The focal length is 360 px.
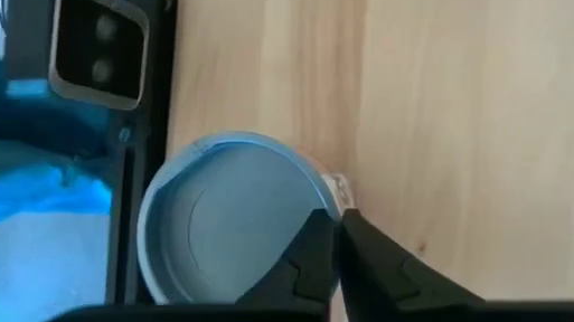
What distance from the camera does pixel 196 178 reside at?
0.121m

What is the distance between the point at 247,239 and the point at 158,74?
10.6 centimetres

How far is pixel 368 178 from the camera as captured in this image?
0.488 ft

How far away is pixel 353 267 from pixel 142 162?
0.133 metres

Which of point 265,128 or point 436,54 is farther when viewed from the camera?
point 265,128

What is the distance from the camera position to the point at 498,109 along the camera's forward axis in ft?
0.437

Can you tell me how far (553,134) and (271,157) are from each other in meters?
0.103

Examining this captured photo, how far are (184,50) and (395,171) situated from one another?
0.379 ft

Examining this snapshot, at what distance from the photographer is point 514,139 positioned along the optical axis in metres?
0.131

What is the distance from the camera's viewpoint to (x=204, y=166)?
0.120 meters

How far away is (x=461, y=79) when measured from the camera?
0.451ft

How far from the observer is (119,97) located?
16.9 cm

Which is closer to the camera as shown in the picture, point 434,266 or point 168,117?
point 434,266

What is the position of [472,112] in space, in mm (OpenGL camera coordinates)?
(72, 19, -136)

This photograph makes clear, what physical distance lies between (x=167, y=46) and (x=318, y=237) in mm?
141

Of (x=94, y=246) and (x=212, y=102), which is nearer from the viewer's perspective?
(x=212, y=102)

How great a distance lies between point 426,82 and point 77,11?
0.144m

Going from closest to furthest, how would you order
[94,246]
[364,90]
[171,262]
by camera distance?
[171,262] < [364,90] < [94,246]

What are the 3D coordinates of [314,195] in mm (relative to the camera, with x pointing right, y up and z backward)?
(9, -11, -112)

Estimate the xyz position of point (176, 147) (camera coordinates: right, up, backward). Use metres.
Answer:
(-0.054, 0.007, -0.180)

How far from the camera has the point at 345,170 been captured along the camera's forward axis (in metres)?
0.152

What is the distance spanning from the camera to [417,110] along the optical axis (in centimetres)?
14.3

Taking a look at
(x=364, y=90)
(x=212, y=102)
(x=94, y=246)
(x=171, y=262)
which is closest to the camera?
(x=171, y=262)
